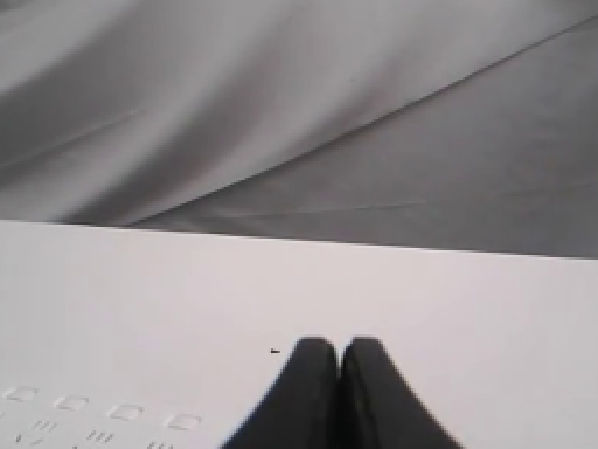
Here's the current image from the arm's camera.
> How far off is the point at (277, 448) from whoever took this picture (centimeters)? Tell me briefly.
It's about 8.2 cm away.
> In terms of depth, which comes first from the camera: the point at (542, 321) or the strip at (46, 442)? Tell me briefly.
Looks like the strip at (46, 442).
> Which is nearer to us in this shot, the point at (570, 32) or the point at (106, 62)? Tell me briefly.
That would be the point at (570, 32).
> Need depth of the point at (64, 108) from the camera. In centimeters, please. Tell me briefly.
Maybe 149.3 cm.
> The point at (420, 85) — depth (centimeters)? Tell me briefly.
123.5 cm from the camera.
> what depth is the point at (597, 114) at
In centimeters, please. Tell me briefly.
I'd say 114.6 cm.
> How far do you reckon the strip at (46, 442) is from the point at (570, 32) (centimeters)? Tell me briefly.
Approximately 95.8 cm.
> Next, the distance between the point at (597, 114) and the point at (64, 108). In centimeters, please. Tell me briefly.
99.1 cm
